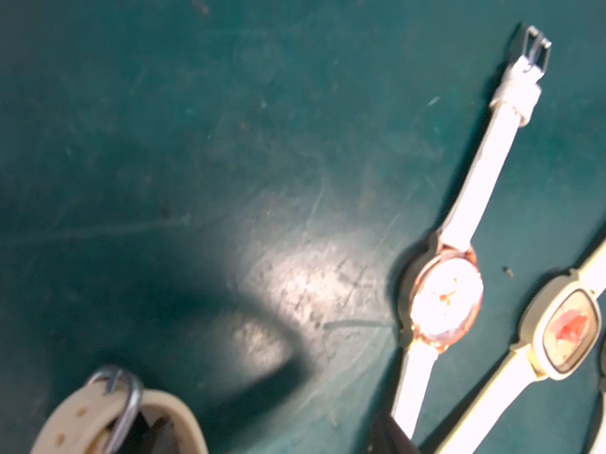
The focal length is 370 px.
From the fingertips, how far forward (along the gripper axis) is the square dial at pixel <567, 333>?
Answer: 4.4 cm
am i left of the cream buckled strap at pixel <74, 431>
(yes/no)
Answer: No
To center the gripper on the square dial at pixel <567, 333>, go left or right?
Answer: Right
